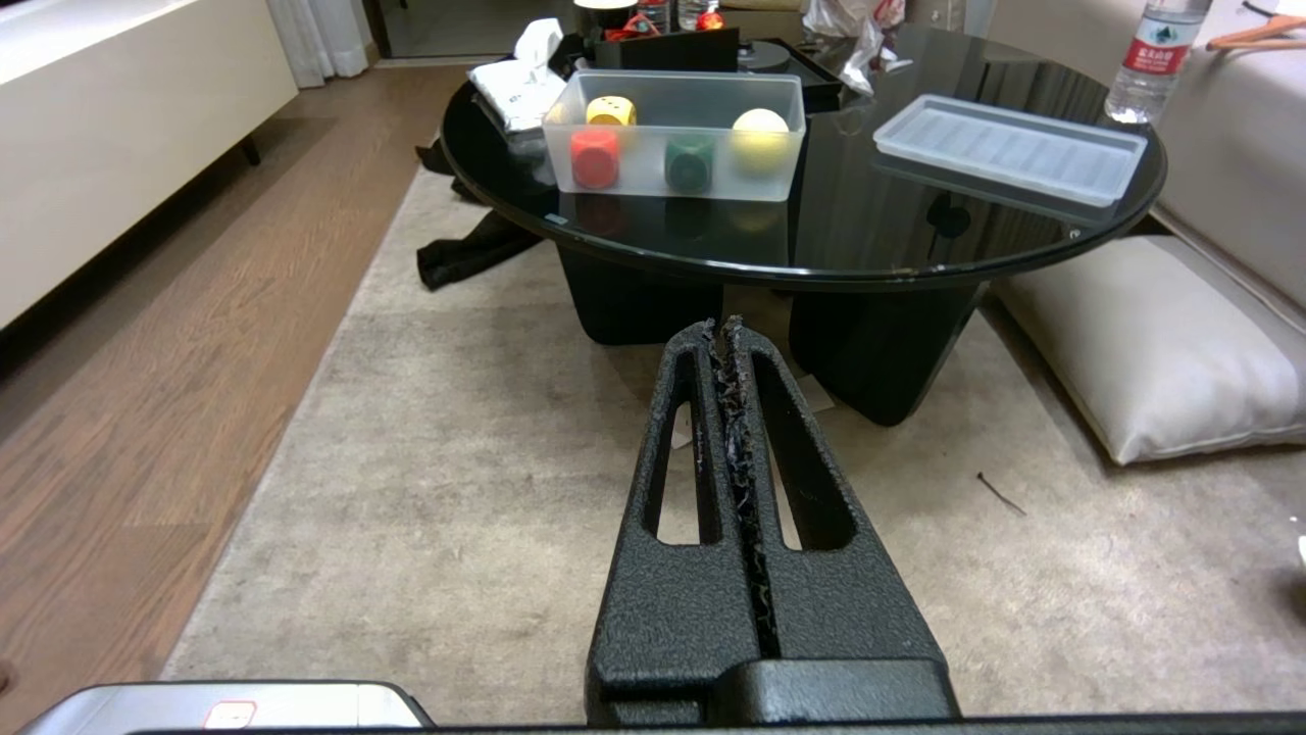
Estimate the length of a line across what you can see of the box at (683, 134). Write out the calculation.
True size ≈ 24.9 cm
Edges: (545, 131), (803, 138)
Size in the image = √((803 - 545)² + (138 - 131)²) = 258 px
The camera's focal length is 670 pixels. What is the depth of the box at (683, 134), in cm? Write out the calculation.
Depth = focal length × true size / size in the image = 670 × 24.9 / 258 = 64.7 cm
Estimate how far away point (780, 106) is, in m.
0.76
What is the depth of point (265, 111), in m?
1.73
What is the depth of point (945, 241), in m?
0.62
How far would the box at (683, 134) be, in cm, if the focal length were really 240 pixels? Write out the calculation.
Depth = focal length × true size / size in the image = 240 × 24.9 / 258 = 23.2 cm
